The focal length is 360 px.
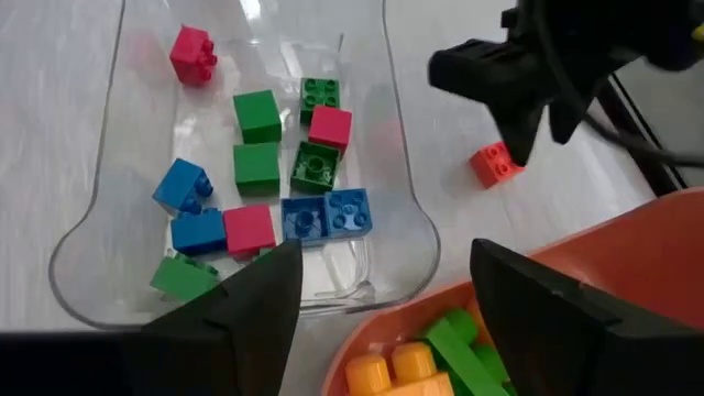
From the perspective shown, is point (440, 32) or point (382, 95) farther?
point (440, 32)

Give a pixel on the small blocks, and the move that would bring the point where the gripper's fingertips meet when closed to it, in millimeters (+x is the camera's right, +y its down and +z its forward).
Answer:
[264,188], offset (-76, -26, 153)

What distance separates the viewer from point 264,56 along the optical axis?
31.8 centimetres

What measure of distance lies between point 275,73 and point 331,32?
0.074 m

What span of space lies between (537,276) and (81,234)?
0.282 m

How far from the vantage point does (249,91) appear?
0.997 feet

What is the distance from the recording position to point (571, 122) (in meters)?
0.265

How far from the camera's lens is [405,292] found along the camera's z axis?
27.3 cm

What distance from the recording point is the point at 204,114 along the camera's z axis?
289mm

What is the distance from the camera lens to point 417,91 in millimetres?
337

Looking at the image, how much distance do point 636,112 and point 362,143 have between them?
0.291 meters

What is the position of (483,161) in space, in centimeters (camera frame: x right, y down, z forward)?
(11.3, -3.3, 30.8)

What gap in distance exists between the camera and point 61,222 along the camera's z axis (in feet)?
0.800

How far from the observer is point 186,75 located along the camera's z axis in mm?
284

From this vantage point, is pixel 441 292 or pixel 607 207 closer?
pixel 441 292

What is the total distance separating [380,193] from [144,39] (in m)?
0.241

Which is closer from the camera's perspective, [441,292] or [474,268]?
[474,268]

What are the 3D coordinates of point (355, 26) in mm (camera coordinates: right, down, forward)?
(3, -170, 349)
